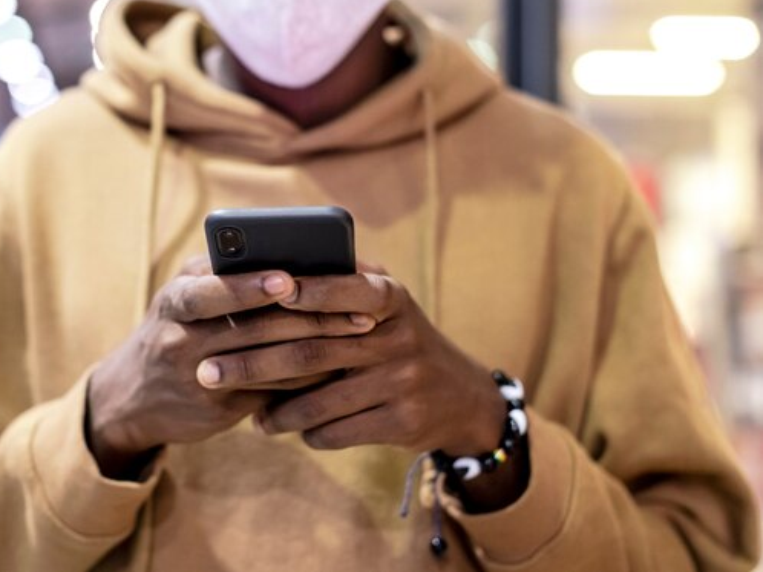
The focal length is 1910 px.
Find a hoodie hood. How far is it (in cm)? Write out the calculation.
Pixel: (250, 123)
Edges: (91, 71), (489, 95)
Size in pixels = sqrt((489 - 91)^2 + (95 - 71)^2) = 399 px
Actual size ≈ 24.6 cm
Depth = focal length * actual size / size in pixels = 1910 * 24.6 / 399 = 117.8 cm
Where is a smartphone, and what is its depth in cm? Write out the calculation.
Pixel: (282, 241)
Edges: (207, 239), (353, 241)
Size in pixels = sqrt((353 - 207)^2 + (241 - 239)^2) = 146 px
Actual size ≈ 7.2 cm
Depth = focal length * actual size / size in pixels = 1910 * 7.2 / 146 = 94.2 cm
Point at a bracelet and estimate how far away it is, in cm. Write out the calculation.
Pixel: (506, 440)
Edges: (451, 480), (523, 387)
Size in pixels = sqrt((523 - 451)^2 + (480 - 387)^2) = 118 px
Actual size ≈ 6.5 cm
Depth = focal length * actual size / size in pixels = 1910 * 6.5 / 118 = 105.2 cm
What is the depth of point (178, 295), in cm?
96.7
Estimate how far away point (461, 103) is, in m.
1.188
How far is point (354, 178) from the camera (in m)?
1.167
